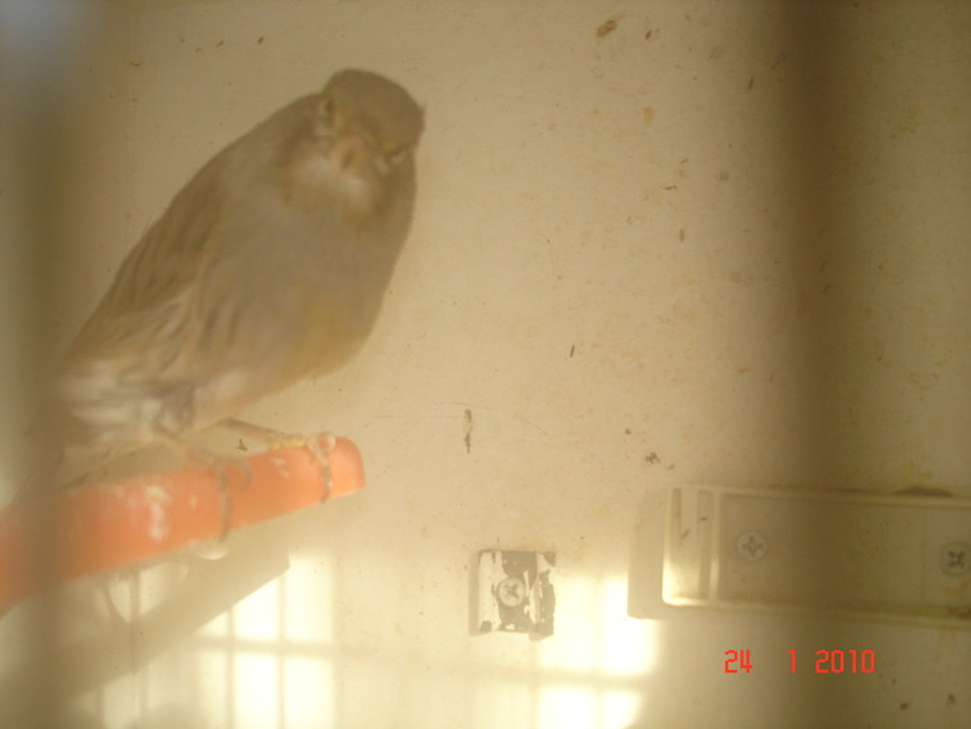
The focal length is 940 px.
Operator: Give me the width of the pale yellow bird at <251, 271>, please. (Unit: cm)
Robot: 5.0 cm.
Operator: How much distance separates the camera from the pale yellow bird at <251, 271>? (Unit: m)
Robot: 0.196 m.
